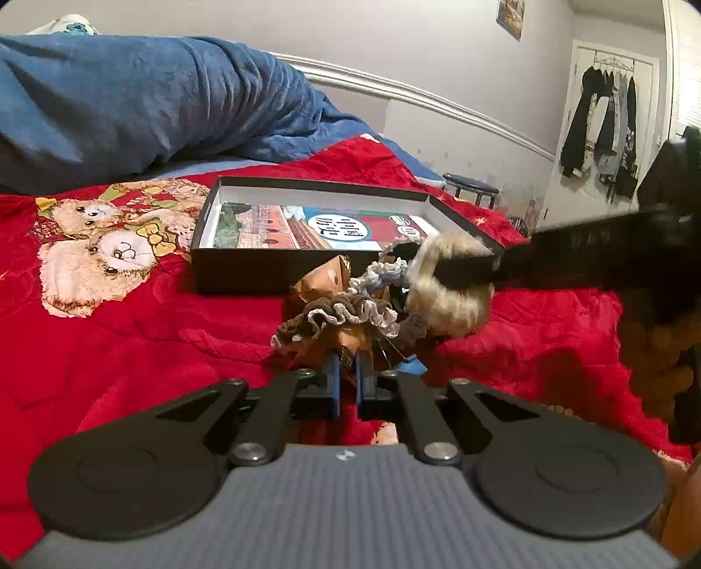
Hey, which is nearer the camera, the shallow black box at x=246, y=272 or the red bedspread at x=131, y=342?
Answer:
the red bedspread
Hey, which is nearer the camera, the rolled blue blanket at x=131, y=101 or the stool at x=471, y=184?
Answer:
the rolled blue blanket
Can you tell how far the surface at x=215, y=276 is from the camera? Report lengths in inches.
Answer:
about 9.3 inches
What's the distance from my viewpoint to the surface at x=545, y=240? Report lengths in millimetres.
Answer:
about 138 millimetres
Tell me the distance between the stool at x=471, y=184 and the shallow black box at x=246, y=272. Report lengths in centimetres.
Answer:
about 141.9 centimetres
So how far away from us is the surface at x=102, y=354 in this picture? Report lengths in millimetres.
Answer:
about 156 millimetres
